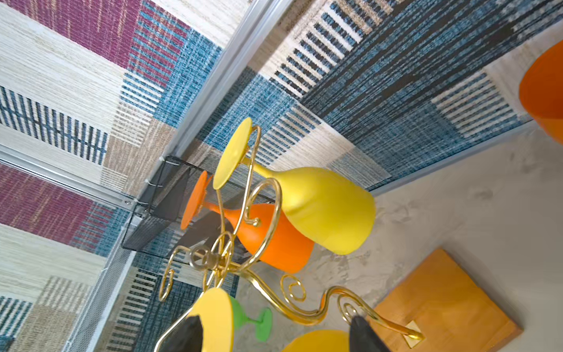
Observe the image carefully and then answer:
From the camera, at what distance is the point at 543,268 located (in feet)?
1.016

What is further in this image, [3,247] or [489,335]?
[3,247]

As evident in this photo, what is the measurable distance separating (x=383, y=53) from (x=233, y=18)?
0.672 ft

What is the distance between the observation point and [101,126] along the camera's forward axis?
0.551m

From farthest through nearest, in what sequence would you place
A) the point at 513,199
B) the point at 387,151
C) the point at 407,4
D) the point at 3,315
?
the point at 3,315
the point at 387,151
the point at 513,199
the point at 407,4

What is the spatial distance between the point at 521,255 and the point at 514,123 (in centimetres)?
19.5

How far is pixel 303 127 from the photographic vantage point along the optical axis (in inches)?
19.49

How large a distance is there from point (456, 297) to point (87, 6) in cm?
60.0

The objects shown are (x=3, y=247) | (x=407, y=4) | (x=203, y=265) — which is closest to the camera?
(x=203, y=265)

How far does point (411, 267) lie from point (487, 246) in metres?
0.109

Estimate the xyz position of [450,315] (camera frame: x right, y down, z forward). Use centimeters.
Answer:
(21.5, 16.7, 34.3)

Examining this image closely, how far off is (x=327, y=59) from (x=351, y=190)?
0.192 meters

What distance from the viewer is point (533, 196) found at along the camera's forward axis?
0.346 m

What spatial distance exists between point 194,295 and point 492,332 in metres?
0.787

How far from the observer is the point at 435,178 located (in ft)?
1.523

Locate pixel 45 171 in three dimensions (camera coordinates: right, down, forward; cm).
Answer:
(-65.3, -1.1, 71.7)

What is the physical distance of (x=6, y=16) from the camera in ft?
1.213

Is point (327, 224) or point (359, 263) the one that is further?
point (359, 263)

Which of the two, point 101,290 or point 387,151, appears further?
point 101,290

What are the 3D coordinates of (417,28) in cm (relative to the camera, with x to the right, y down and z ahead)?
(16.7, -17.0, 33.5)

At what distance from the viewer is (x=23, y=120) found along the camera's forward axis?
0.565 meters

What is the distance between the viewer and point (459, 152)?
460 mm

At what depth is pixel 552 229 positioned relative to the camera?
318mm
